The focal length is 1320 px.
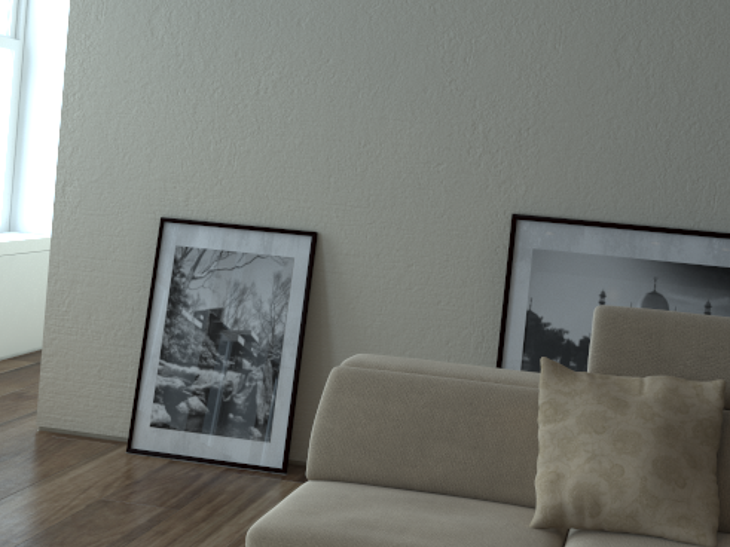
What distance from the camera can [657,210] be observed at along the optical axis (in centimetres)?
523

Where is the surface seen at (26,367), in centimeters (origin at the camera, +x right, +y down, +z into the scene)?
(-187, 51, 738)

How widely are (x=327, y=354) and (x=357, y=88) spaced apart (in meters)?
1.12

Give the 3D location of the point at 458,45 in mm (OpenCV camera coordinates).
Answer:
(386, -939, 5370)

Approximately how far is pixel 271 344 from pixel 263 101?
1.02 meters

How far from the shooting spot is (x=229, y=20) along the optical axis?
5590mm

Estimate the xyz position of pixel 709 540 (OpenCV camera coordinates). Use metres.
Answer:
(0.89, 0.68, 3.44)

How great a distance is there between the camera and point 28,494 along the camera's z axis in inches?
193

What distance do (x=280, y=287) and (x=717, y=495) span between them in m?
2.46

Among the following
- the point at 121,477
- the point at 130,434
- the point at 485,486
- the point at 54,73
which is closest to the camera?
the point at 485,486

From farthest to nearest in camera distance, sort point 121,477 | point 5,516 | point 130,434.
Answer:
1. point 130,434
2. point 121,477
3. point 5,516

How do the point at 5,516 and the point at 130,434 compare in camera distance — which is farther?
the point at 130,434

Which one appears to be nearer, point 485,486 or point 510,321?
point 485,486

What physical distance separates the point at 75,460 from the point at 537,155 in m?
2.24

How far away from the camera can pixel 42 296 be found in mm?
7965

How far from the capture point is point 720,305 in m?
5.14

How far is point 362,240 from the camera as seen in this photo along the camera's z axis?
18.1 ft

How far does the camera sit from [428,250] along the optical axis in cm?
546

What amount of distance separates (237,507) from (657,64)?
93.1 inches

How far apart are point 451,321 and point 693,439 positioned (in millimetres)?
1955

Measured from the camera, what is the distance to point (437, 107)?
541 cm

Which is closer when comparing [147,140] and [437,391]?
[437,391]

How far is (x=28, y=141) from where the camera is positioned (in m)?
8.08
